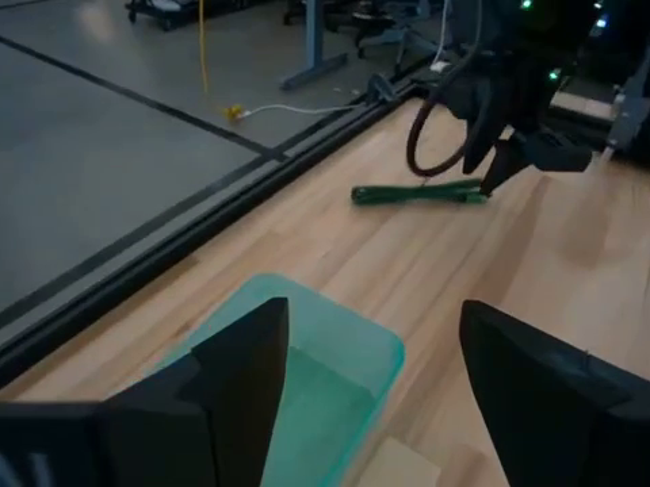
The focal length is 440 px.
Tell me how far into the scene point (10, 241) sits, measured from the camera.
Answer:
Approximately 169.9 cm.
In this picture, how far from the camera is point (457, 326)?
Answer:
Approximately 37.9 cm.
How distant is point (10, 241) from point (321, 99)?
Answer:
Approximately 181.5 cm.
Tell me the distance from the viewpoint to point (253, 417).
Answer:
Approximately 7.8 cm.
